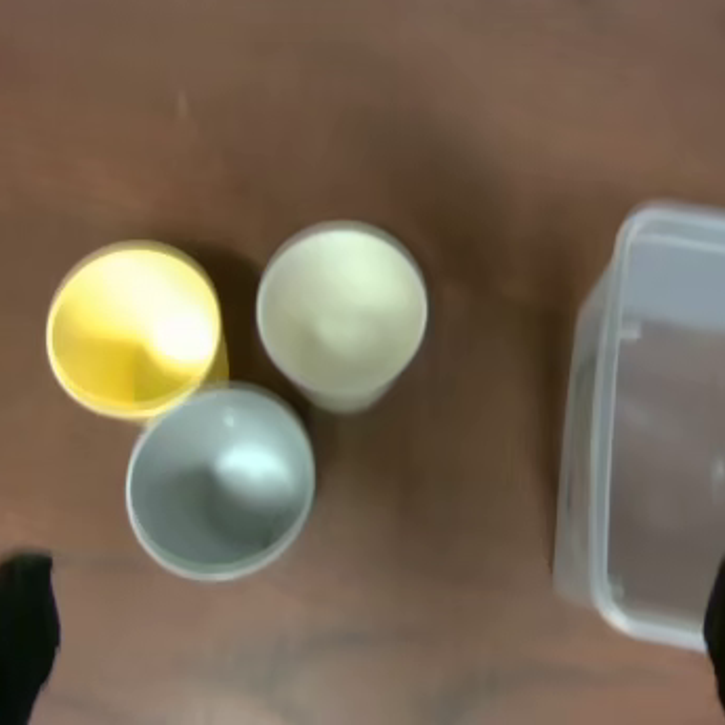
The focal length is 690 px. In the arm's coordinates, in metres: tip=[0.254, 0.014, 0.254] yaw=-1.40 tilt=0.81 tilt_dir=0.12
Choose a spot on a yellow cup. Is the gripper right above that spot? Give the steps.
Yellow cup: pixel (137, 354)
Spot straight below the gripper: (343, 594)
Offset right in the image ≈ -0.116 m
Offset up in the image ≈ 0.122 m
Image right, in the arm's axes = (cos(yaw), sin(yaw)) = (cos(-1.40), sin(-1.40)) = (0.170, -0.985)
Image up, in the arm's axes = (-sin(yaw), cos(yaw)) = (0.985, 0.170)
Move = offset right × image right + offset up × image up = -0.116 × (0.170, -0.985) + 0.122 × (0.985, 0.170) = (0.100, 0.135) m
Target = tip + move = (0.254, 0.014) + (0.100, 0.135) = (0.354, 0.149) m
Distance to move = √(0.100² + 0.135²) = 0.168 m
Lined up (within 0.02 m)? 0.168 ≥ 0.02, so no
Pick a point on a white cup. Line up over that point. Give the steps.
White cup: pixel (341, 301)
Spot straight below the gripper: (343, 594)
Offset right in the image ≈ -0.005 m
Offset up in the image ≈ 0.129 m
Image right, in the arm's axes = (cos(yaw), sin(yaw)) = (cos(-1.40), sin(-1.40)) = (0.170, -0.985)
Image up, in the arm's axes = (-sin(yaw), cos(yaw)) = (0.985, 0.170)
Move = offset right × image right + offset up × image up = -0.005 × (0.170, -0.985) + 0.129 × (0.985, 0.170) = (0.126, 0.027) m
Target = tip + move = (0.254, 0.014) + (0.126, 0.027) = (0.380, 0.041) m
Distance to move = √(0.126² + 0.027²) = 0.129 m
Already lined up (within 0.02 m)? 0.129 ≥ 0.02, so no
